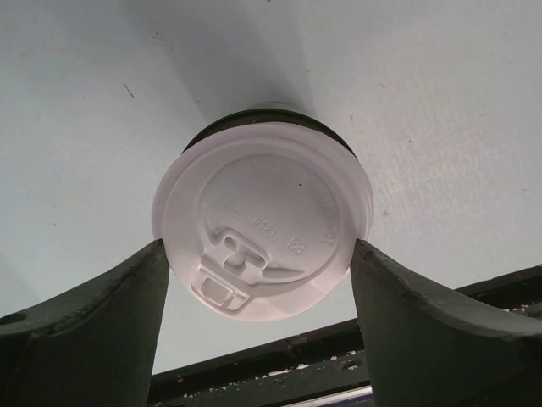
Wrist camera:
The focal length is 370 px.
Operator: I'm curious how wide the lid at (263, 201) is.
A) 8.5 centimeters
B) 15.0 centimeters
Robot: A) 8.5 centimeters
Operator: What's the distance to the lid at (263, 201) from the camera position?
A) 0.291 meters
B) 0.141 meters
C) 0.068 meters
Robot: B) 0.141 meters
